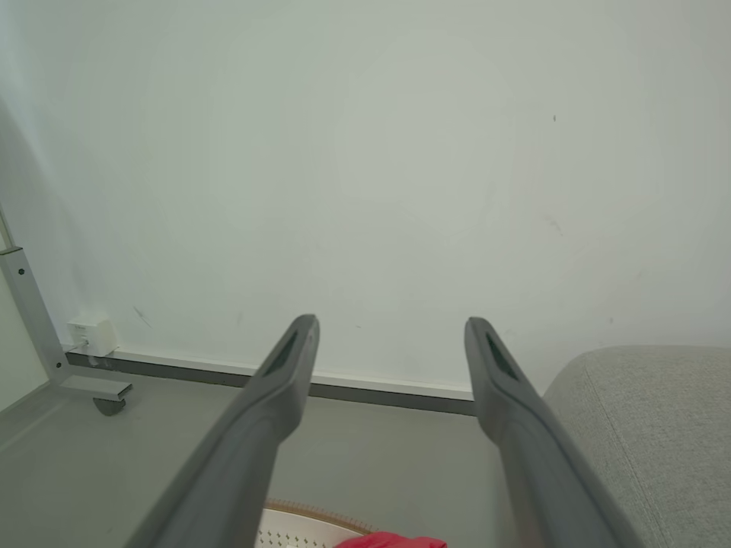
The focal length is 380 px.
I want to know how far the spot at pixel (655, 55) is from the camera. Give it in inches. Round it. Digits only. 20
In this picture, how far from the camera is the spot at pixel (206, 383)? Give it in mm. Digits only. 944
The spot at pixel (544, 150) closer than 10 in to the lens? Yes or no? no
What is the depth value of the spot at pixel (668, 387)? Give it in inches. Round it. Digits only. 13
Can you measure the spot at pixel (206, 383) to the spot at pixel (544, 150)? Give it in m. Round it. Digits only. 0.90
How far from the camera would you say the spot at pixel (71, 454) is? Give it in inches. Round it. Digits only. 29
